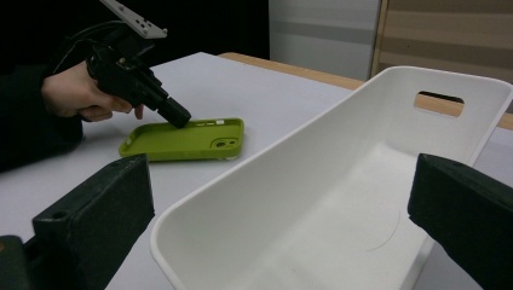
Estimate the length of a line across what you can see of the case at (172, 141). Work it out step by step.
Real size ≈ 15.8 cm
Edges: (121, 144), (244, 138)
Apparent size = √((244 - 121)² + (144 - 138)²) = 123 px
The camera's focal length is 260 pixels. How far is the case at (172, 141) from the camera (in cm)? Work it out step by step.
Depth = focal length · real size / apparent size = 260 · 15.8 / 123 = 33.4 cm
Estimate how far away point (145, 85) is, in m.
0.35
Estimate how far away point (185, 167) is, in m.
0.31
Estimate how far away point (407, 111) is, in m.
0.28
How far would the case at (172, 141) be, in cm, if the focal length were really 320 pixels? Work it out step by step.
Depth = focal length · real size / apparent size = 320 · 15.8 / 123 = 41.1 cm
